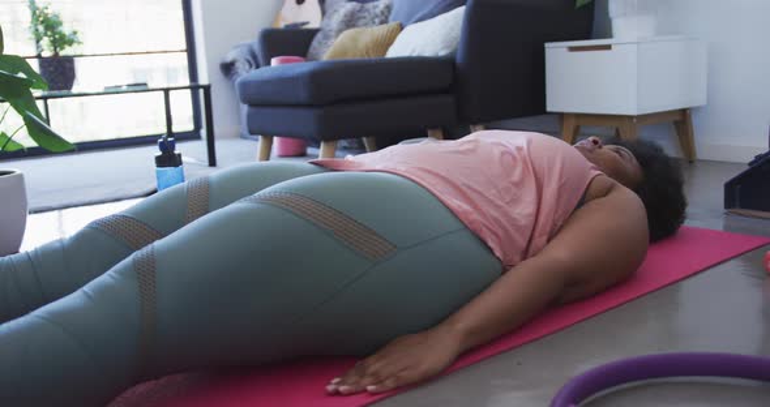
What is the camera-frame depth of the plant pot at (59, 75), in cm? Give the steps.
Edges: (39, 72), (75, 72)
Actual span across the line of sight ≈ 17.6 cm
Apparent span = 75 − 39 = 36 px
Focal length ≈ 780 px
Depth = focal length × actual span / apparent span = 780 × 17.6 / 36 = 381.3 cm
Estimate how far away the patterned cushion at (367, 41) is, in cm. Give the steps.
Edges: (323, 59), (401, 25)
Actual span across the line of sight ≈ 42.9 cm
Apparent span = √((401 − 323)² + (59 − 25)²) = 85 px
Depth = focal length × actual span / apparent span = 780 × 42.9 / 85 = 393.7 cm
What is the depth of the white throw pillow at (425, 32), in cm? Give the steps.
Edges: (384, 56), (462, 28)
Actual span across the line of sight ≈ 35.8 cm
Apparent span = √((462 − 384)² + (56 − 28)²) = 83 px
Depth = focal length × actual span / apparent span = 780 × 35.8 / 83 = 336.4 cm
